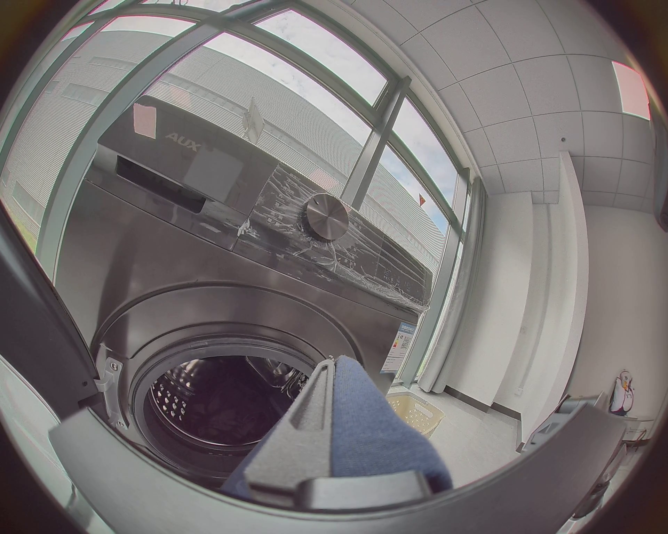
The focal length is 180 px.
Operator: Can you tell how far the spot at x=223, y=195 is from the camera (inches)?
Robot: It's 6.1 inches away.
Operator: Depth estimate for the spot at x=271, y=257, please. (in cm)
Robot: 19.0 centimetres from the camera.
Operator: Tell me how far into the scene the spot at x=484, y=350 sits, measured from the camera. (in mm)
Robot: The depth is 1586 millimetres.
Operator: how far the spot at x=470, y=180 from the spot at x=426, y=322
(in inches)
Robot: The distance is about 83.2 inches.
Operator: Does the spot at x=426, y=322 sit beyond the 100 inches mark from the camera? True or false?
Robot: false
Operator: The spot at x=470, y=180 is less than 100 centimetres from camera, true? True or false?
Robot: false
